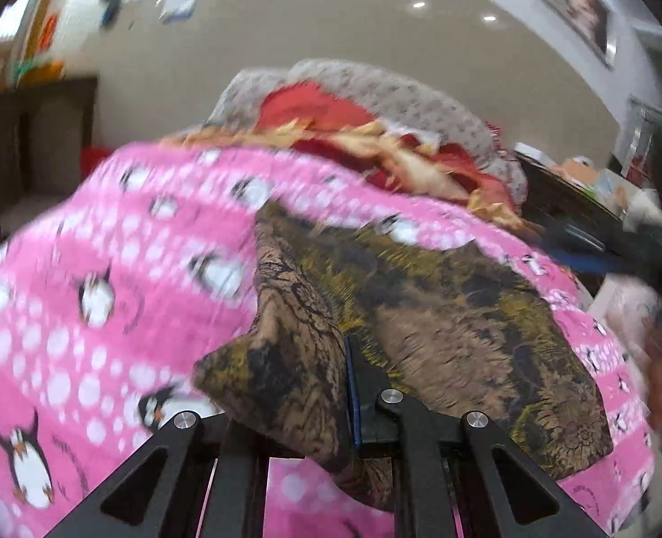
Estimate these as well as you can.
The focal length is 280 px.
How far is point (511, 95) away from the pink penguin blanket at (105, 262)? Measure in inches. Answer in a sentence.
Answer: That's roughly 68.6in.
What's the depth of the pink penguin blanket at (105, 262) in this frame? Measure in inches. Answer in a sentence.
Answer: It's 7.0in away.
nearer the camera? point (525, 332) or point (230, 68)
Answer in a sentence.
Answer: Point (525, 332) is the nearer one.
